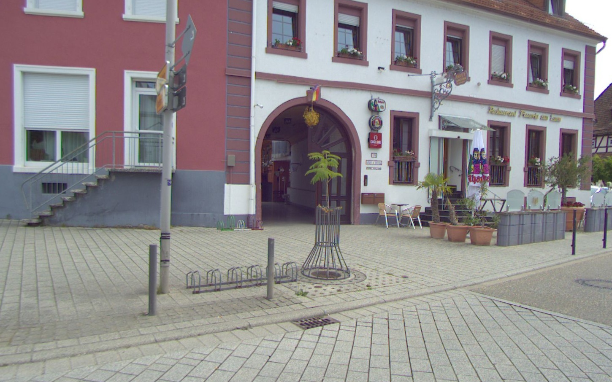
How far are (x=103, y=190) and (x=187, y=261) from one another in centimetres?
491

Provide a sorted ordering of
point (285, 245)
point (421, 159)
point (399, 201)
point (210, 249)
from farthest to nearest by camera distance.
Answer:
point (421, 159) → point (399, 201) → point (285, 245) → point (210, 249)

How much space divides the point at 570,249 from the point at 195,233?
877 cm

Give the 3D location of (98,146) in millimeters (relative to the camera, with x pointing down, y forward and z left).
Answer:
(-1186, 11447, 5808)

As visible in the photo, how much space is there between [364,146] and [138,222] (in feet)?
24.5

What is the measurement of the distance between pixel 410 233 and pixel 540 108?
10.4 meters

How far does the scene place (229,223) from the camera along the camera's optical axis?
11.9 m

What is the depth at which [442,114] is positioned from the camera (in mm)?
15598

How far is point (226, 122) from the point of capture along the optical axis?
11.9 meters

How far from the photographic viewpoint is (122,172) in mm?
10508

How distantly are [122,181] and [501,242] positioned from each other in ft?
31.8

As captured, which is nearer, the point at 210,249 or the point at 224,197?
the point at 210,249

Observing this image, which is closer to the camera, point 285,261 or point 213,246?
point 285,261

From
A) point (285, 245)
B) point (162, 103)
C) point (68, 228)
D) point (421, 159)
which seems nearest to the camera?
point (162, 103)

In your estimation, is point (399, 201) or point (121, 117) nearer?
point (121, 117)

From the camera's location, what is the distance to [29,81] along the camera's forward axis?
11.3 m

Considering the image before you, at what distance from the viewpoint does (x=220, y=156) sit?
39.1 feet

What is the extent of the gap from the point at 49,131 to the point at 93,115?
164 centimetres

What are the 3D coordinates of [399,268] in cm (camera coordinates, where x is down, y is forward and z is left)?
(132, 736, -164)

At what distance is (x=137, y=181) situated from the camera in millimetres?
10606

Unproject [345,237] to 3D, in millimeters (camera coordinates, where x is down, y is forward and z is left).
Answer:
(1116, 10415, -970)

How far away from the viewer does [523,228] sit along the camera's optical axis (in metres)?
11.2

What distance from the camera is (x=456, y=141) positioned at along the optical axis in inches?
644
